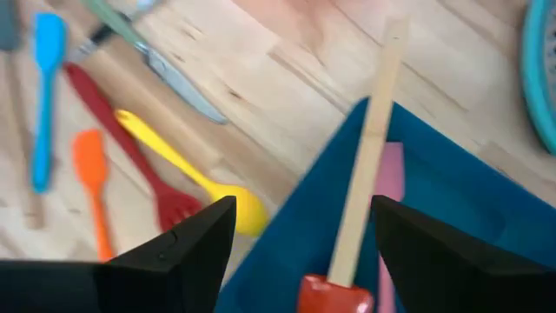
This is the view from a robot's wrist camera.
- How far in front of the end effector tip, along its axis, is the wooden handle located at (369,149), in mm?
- 102 mm
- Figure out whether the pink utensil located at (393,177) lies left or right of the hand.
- right
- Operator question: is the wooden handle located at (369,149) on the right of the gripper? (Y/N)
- Y
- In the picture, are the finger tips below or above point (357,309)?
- above
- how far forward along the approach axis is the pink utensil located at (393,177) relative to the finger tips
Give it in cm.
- 14.4 cm
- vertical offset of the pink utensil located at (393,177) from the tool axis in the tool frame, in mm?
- down by 54 mm
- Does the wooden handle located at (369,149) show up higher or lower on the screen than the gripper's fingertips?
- higher
